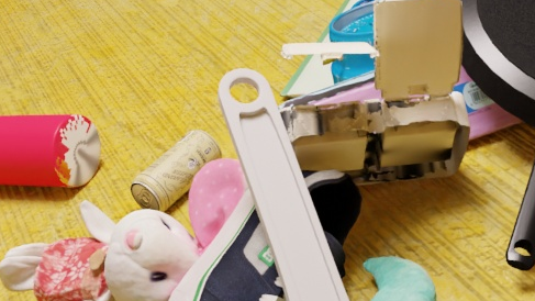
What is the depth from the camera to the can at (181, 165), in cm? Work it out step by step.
Edge pixels: (138, 205), (214, 139)
Actual span across the line of sight: about 8.8 cm
Span in the image = sqrt((214 - 138)^2 + (205 - 139)^2) = 101 px
Focal length: about 1010 px
Distance from the camera = focal length * actual span / span in the image = 1010 * 8.8 / 101 = 88.0 cm
